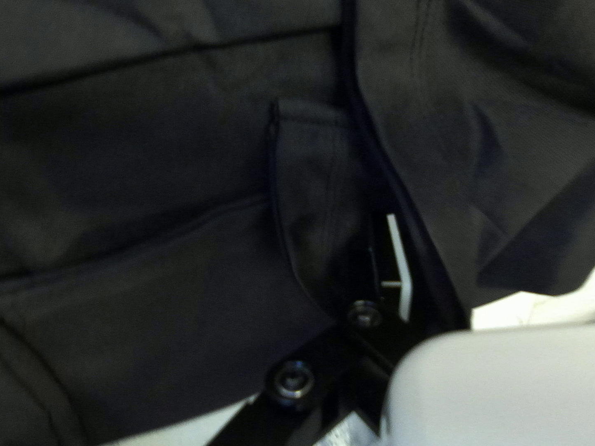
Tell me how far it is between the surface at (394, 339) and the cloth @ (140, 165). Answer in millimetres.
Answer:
97 millimeters
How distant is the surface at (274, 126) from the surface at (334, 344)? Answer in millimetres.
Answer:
75 millimeters
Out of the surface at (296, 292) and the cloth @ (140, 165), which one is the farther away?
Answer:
The surface at (296, 292)
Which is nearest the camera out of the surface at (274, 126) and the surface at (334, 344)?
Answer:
The surface at (334, 344)
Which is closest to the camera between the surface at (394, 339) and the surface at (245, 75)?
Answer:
The surface at (394, 339)
